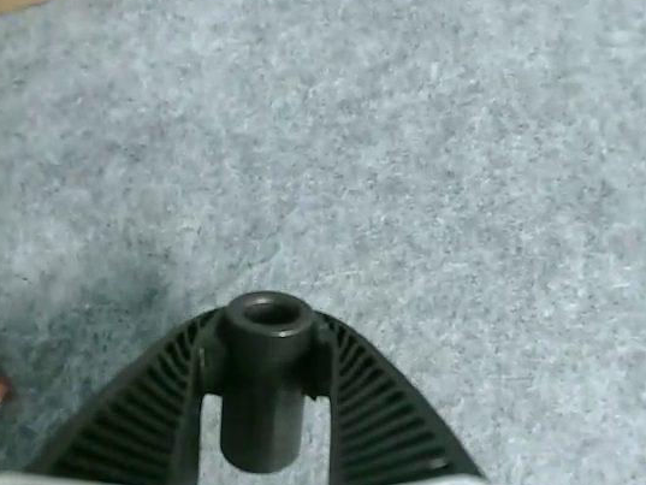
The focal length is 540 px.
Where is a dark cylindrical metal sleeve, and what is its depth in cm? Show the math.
Position in the image: (266, 330)
Opposite edges: (255, 472), (269, 291)
Apparent span = √((269 - 255)² + (472 - 291)²) = 182 px
True span ≈ 4.0 cm
Distance = focal length · true span / apparent span = 540 · 4.0 / 182 = 11.9 cm
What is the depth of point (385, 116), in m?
0.192
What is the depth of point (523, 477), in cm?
16.0
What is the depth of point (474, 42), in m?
0.205
